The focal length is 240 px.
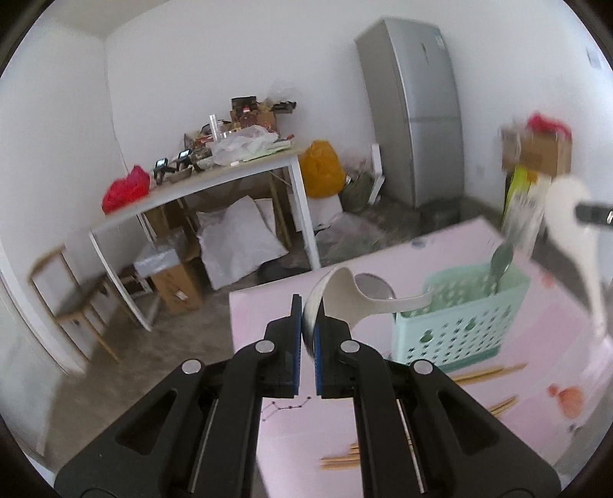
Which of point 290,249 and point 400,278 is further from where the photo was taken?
point 290,249

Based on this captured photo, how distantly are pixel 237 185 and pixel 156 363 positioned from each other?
1.396m

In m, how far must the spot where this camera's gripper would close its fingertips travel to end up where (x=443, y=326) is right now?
0.178

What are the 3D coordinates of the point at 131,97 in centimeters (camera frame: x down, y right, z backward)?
(-146.0, -175.4, -148.9)

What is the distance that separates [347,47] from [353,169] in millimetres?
1251

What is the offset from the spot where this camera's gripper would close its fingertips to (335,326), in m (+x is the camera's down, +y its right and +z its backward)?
(-0.001, 0.012, 0.039)

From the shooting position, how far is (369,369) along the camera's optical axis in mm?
65

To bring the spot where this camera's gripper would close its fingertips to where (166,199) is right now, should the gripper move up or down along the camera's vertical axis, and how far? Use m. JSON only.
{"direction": "up", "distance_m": 0.219}

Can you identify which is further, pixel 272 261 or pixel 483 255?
pixel 272 261

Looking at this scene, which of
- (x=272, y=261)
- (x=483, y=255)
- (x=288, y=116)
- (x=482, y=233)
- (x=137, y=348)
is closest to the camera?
(x=483, y=255)

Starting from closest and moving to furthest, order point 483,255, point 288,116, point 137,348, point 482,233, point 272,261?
point 483,255
point 482,233
point 137,348
point 272,261
point 288,116

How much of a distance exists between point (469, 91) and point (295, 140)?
1.645 meters

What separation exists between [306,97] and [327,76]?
298mm

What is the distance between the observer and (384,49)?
1.303 metres

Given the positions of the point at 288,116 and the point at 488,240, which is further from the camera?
the point at 288,116

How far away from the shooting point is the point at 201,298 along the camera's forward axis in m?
1.306

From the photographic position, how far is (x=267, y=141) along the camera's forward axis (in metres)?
0.899

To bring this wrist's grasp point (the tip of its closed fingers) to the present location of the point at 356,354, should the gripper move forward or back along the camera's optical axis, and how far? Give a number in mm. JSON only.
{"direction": "back", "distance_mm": 59}

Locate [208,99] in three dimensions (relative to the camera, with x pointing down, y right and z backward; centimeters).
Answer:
(-128.6, -88.7, -168.0)

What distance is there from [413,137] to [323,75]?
1.004 meters

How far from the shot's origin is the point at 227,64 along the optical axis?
1.564 m

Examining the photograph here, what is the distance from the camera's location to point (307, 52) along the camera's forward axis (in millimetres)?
1619

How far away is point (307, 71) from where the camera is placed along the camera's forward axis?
170.8 centimetres

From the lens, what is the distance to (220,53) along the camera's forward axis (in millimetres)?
1499

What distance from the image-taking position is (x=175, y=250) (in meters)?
1.124

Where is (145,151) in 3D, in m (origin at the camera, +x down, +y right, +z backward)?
(-0.902, -1.583, -1.767)

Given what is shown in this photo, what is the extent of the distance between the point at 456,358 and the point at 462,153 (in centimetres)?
208.6
